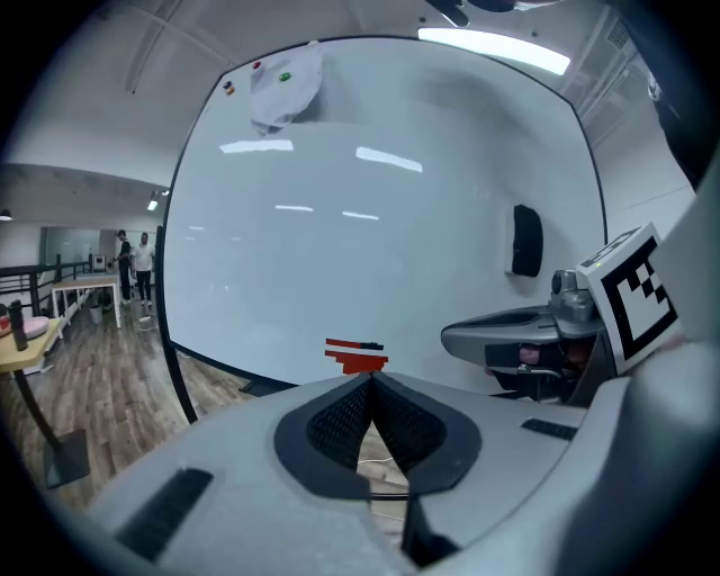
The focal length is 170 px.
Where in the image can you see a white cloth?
[284,84]

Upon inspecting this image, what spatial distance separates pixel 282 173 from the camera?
0.804 ft

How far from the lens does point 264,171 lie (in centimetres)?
24.6

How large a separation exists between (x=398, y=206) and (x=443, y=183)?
3.34 inches

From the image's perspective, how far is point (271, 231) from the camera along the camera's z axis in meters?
0.256

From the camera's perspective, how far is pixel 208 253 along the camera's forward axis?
267mm

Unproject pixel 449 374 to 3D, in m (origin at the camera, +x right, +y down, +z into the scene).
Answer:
(0.145, 0.152, 0.259)

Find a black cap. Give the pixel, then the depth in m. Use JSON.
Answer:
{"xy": [375, 347], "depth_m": 0.263}

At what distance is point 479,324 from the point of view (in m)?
0.153

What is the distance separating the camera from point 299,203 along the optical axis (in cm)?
24.9

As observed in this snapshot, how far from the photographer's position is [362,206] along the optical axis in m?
0.243

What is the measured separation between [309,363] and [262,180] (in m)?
0.339

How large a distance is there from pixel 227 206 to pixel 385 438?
0.411m

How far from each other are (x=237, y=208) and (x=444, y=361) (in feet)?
1.507

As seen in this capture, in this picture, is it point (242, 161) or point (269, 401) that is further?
point (242, 161)

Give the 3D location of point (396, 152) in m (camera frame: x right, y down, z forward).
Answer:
(0.050, -0.219, 0.231)

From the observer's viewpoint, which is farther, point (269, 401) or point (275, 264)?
point (275, 264)

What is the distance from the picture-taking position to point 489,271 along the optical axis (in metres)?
0.239
